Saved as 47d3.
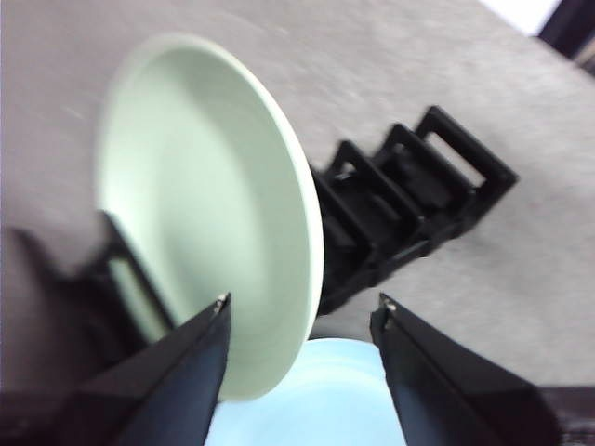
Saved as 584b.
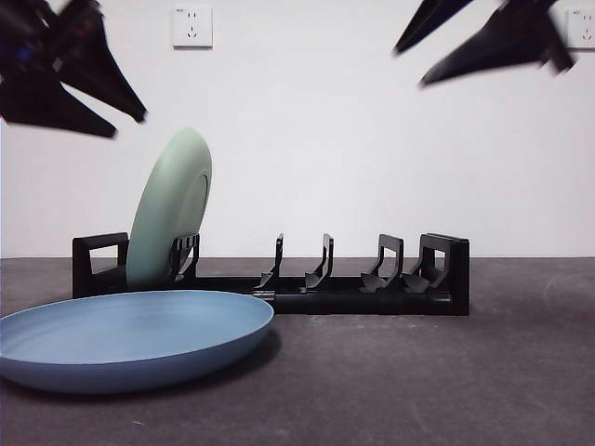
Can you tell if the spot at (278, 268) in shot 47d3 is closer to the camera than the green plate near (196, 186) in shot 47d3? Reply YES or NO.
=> YES
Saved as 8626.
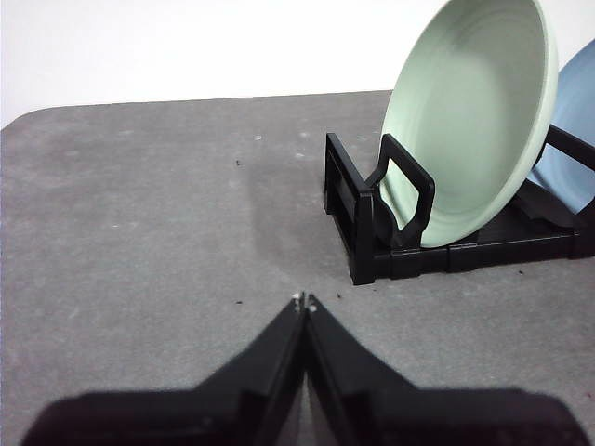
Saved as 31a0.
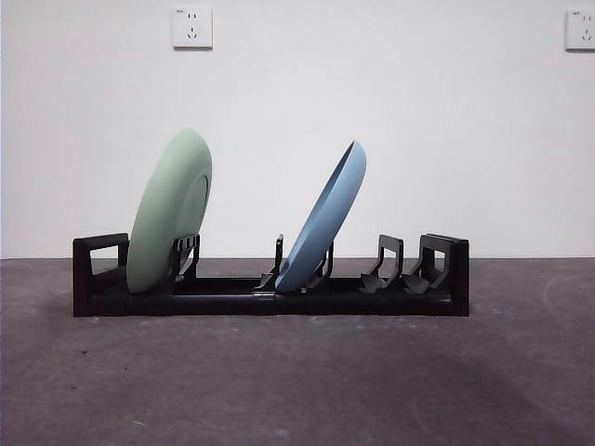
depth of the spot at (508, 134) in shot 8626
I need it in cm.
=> 28.2
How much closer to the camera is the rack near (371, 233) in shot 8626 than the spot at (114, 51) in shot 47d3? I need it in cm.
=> 19.1
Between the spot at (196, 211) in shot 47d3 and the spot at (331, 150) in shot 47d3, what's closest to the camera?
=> spot at (196, 211) in shot 47d3
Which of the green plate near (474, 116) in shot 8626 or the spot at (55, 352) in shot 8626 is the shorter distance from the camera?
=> spot at (55, 352) in shot 8626
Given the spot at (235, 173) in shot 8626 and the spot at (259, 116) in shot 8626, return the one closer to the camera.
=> spot at (235, 173) in shot 8626
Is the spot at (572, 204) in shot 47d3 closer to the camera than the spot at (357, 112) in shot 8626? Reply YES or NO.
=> YES
